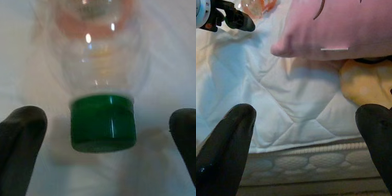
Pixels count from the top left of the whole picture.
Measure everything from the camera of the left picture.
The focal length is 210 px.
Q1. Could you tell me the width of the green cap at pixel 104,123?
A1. 3.1 centimetres

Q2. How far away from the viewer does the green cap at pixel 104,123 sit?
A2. 9.5 centimetres

